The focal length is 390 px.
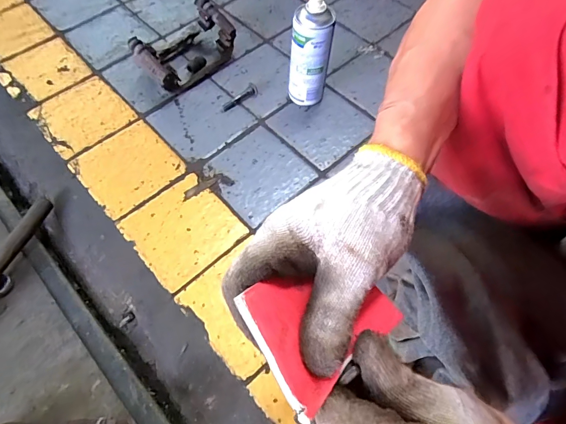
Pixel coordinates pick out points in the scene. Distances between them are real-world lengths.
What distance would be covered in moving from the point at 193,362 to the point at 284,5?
2.452 ft

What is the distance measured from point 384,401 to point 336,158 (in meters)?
0.479

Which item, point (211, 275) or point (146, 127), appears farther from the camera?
point (146, 127)

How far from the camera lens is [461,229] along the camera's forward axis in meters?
0.497

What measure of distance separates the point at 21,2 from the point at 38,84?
0.286m

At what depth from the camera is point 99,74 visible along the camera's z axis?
2.441 ft

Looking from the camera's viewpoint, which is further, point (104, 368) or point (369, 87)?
point (369, 87)

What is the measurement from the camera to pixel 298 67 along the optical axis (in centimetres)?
64.1

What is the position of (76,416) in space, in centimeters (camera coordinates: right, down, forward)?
(-25.9, 25.6, 47.1)

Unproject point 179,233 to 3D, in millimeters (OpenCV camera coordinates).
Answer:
(-157, 32, 579)

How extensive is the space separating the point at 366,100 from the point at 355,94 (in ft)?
0.089

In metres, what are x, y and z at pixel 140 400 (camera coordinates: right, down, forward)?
(-0.186, 0.246, 0.495)

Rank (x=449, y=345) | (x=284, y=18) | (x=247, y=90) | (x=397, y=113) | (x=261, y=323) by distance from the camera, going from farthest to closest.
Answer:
(x=284, y=18)
(x=247, y=90)
(x=449, y=345)
(x=397, y=113)
(x=261, y=323)

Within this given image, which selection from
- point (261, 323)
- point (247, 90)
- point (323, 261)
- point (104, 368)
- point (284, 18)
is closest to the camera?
point (261, 323)

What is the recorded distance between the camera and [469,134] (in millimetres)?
334

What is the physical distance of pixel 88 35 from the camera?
0.786 meters

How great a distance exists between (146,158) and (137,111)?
115 mm

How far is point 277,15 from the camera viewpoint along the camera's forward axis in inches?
33.08

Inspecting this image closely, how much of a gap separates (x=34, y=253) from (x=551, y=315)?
68.2 centimetres

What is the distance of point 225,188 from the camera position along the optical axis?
24.47 inches

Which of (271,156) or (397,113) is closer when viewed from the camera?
(397,113)

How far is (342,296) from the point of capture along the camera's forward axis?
0.726 ft

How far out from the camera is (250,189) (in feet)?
2.034
